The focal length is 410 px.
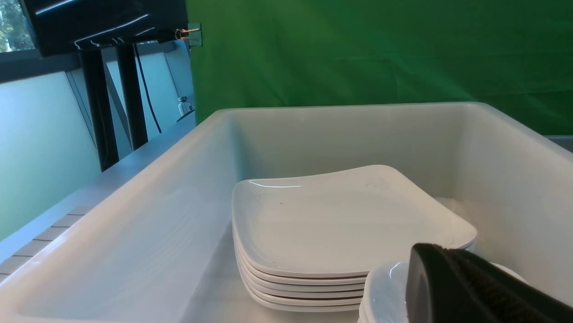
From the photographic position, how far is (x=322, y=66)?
614 mm

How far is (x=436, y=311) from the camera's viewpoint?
3.28 inches

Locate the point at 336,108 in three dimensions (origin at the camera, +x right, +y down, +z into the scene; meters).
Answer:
(0.076, -0.079, 0.618)

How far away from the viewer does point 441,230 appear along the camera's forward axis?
16.71 inches

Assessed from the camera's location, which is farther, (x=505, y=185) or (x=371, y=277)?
(x=505, y=185)

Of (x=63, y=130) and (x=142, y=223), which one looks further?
(x=63, y=130)

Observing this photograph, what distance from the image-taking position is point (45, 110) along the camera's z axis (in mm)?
1574

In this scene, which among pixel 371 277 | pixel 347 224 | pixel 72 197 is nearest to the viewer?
pixel 371 277

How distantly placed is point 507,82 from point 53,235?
677mm

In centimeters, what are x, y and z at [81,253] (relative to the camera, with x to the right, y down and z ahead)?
(-13.1, 5.9, 26.5)

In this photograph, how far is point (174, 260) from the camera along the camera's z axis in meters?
0.400

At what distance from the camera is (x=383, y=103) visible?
624mm

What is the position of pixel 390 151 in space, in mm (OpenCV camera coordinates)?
(156, -15, 618)

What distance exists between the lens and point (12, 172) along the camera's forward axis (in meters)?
1.408

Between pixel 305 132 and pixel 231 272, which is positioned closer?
pixel 231 272

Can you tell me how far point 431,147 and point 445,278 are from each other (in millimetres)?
548

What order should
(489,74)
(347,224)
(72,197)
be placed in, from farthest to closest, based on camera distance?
(72,197)
(489,74)
(347,224)

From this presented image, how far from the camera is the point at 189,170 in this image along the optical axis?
1.502 ft

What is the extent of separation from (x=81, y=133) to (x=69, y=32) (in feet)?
3.888

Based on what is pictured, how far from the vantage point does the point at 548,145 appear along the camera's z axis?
0.402 m

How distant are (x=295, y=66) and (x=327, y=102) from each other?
0.240 ft

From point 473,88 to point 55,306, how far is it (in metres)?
0.580

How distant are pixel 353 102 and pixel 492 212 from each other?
24.8 centimetres
